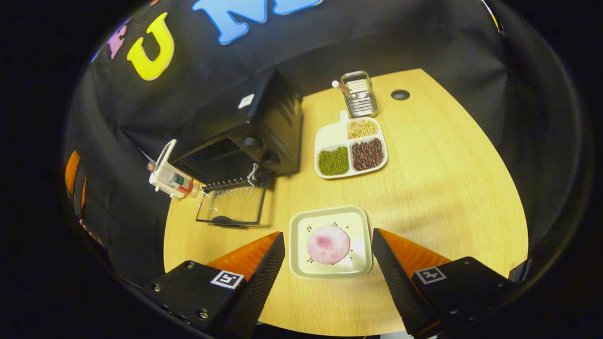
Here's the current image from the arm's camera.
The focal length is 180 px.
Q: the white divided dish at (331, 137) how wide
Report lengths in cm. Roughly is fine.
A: 16 cm.
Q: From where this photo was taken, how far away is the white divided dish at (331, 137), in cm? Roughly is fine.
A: 41 cm.
